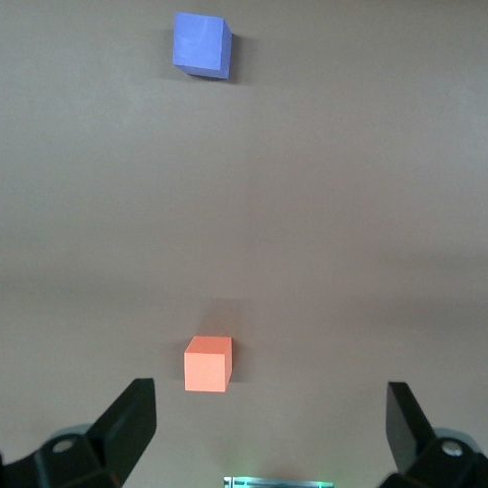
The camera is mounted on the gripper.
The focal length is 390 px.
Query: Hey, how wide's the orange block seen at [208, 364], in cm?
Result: about 7.1 centimetres
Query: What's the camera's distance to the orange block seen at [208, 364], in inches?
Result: about 22.9 inches
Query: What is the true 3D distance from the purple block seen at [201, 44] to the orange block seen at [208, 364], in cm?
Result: about 43.6 centimetres
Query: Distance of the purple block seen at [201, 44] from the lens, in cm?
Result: about 48.2 centimetres
